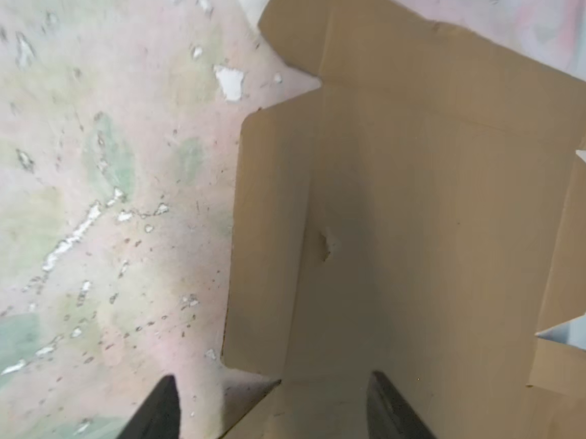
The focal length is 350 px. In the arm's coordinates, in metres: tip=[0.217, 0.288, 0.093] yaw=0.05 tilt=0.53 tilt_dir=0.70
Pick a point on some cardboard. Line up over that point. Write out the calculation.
Cardboard: at (421, 208)
Going straight down, the gripper lands at: (192, 279)
Offset right in the image: about 0.153 m
Offset up in the image: about 0.021 m
Image right, in the arm's axes = (cos(yaw), sin(yaw)) = (cos(0.05), sin(0.05)) = (0.999, 0.050)
Image up, in the arm's axes = (-sin(yaw), cos(yaw)) = (-0.050, 0.999)
Move = offset right * image right + offset up * image up = 0.153 * (0.999, 0.050) + 0.021 * (-0.050, 0.999) = (0.152, 0.029) m
Target = tip + move = (0.217, 0.288) + (0.152, 0.029) = (0.369, 0.317) m
Distance to move = sqrt(0.152^2 + 0.029^2) = 0.155 m
Lined up to begin with (within 0.02 m)? 0.155 >= 0.02, so no
